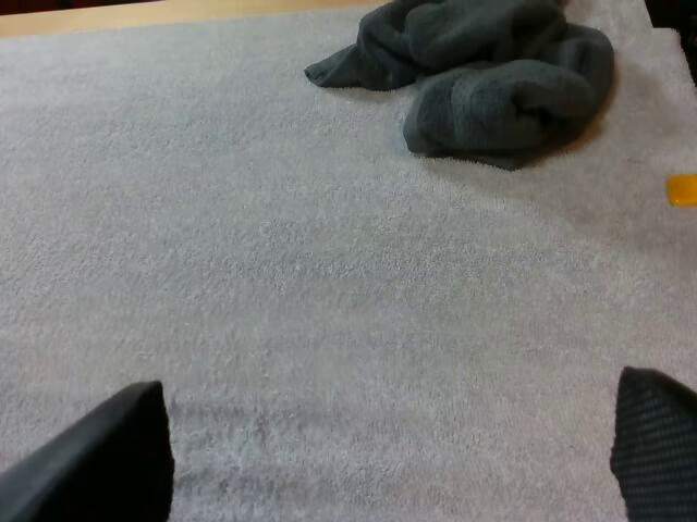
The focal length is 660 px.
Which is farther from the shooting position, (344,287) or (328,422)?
(344,287)

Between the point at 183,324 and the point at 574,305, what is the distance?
24.4 centimetres

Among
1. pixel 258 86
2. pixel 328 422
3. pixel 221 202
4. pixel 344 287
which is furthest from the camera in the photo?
pixel 258 86

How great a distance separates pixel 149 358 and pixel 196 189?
0.157 meters

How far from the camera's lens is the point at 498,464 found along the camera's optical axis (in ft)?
1.097

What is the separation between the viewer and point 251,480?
35.4 centimetres

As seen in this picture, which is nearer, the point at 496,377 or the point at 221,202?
the point at 496,377

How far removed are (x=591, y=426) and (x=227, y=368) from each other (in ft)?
0.686

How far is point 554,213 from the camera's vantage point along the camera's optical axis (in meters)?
0.441

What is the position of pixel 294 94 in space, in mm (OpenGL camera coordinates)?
(-54, 156, -585)

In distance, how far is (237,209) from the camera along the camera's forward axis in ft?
1.634

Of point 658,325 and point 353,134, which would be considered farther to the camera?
point 353,134

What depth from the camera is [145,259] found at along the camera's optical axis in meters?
0.480

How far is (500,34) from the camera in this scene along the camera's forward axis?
0.496 metres

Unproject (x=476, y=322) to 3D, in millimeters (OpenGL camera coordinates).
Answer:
(71, -30, -394)

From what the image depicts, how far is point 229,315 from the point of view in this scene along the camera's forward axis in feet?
1.411

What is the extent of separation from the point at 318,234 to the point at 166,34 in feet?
1.192

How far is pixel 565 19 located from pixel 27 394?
1.624 feet

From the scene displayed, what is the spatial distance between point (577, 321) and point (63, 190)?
0.415m

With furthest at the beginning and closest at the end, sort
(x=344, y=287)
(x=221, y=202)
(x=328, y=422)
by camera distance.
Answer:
(x=221, y=202) → (x=344, y=287) → (x=328, y=422)

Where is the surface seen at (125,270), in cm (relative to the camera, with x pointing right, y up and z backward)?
(-16.5, 0.1, -47.6)

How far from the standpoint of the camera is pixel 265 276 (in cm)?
44.7

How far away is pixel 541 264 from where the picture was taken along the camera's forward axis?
0.415m
